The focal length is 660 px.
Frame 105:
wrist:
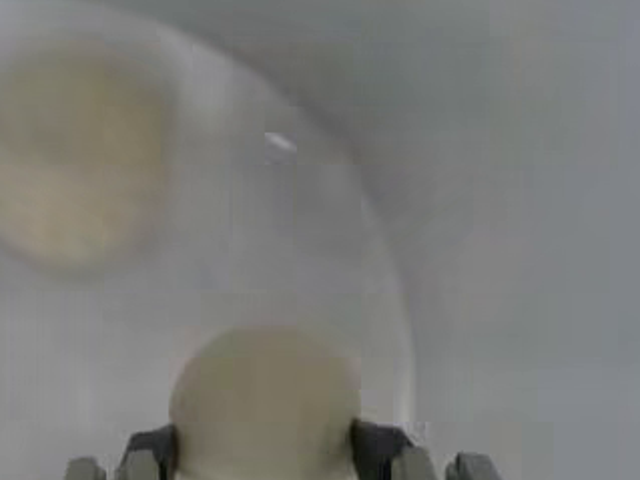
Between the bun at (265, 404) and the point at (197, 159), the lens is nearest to the bun at (265, 404).
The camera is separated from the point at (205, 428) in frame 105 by 21.3cm.
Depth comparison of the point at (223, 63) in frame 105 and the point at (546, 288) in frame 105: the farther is the point at (546, 288) in frame 105.
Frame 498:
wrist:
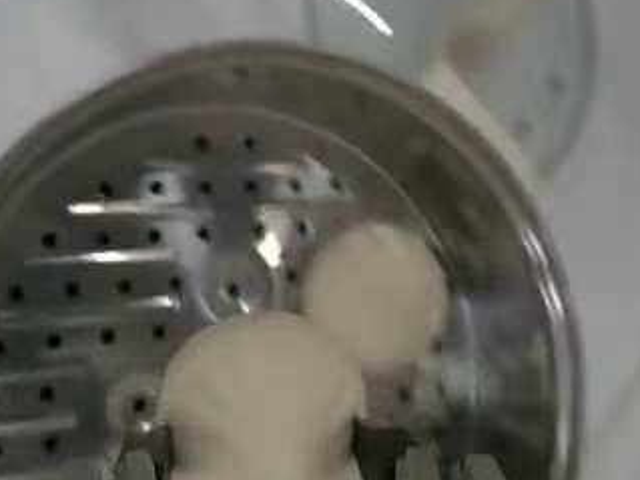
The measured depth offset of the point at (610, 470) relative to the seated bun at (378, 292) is 28.7cm.
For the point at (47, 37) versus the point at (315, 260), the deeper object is the point at (47, 37).
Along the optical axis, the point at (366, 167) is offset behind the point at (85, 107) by 11.3cm.
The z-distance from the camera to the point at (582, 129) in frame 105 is 36.7cm.
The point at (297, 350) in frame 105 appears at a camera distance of 22.5cm.
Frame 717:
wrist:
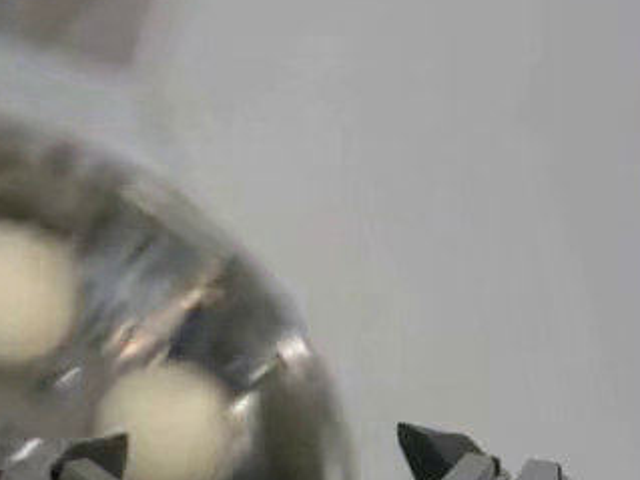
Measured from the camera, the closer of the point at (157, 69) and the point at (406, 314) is the point at (406, 314).
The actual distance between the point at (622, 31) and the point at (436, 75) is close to 14.3cm.
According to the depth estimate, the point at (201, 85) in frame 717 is 79.7cm from the camera.
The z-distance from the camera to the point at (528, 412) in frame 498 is 35.0cm.
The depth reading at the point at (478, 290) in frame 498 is 36.0cm.
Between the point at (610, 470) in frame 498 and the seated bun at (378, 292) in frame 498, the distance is 41.0cm.
